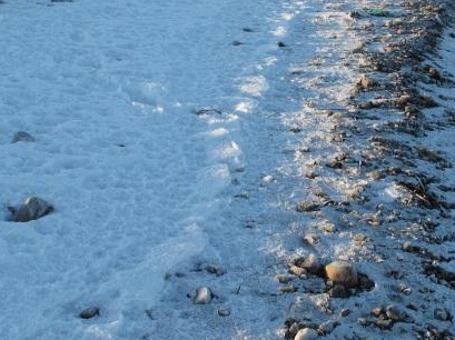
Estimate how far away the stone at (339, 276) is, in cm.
368.2
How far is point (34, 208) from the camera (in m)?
4.133
